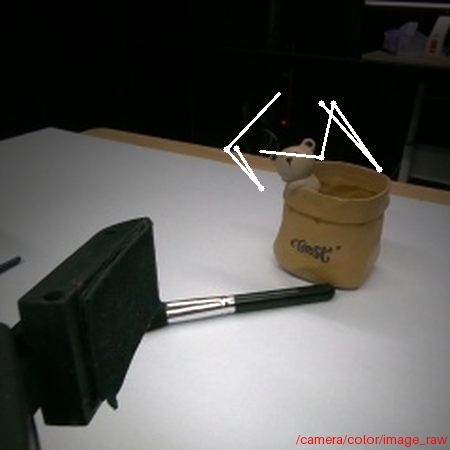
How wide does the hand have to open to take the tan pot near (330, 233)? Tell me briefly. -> The width of the tan pot near (330, 233) is 0.073 m.
